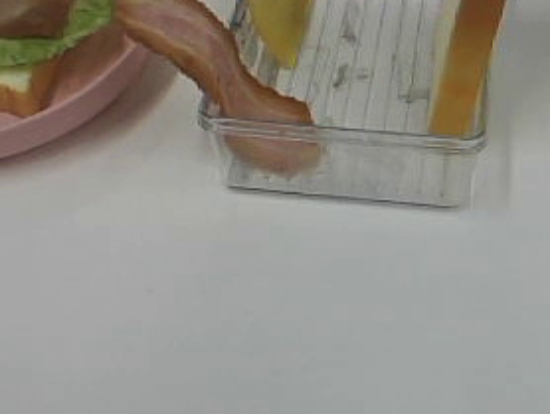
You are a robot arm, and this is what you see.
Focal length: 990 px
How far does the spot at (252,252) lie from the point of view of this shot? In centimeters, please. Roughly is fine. 46
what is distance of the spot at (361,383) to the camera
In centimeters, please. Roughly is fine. 41
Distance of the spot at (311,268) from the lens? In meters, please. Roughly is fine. 0.45
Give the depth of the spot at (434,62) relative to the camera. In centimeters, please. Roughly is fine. 55
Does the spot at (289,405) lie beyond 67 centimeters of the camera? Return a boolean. false
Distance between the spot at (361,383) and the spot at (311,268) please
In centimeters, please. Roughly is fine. 7
